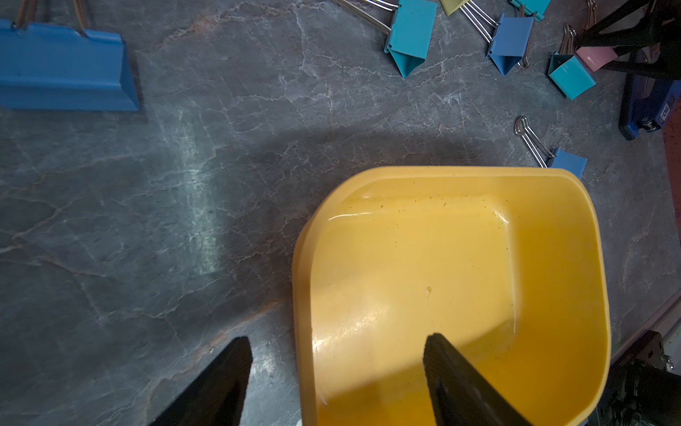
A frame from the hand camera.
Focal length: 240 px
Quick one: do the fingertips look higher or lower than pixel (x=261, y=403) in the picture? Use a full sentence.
In the picture, the fingertips appear higher than pixel (x=261, y=403).
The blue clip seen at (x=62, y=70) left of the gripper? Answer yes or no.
yes
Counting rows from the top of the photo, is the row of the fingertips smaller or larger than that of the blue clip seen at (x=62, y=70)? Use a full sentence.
The row number is larger for the fingertips.
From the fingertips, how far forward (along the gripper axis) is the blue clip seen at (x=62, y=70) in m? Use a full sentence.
The forward offset of the blue clip seen at (x=62, y=70) from the gripper's fingertips along the approach axis is 0.057 metres.
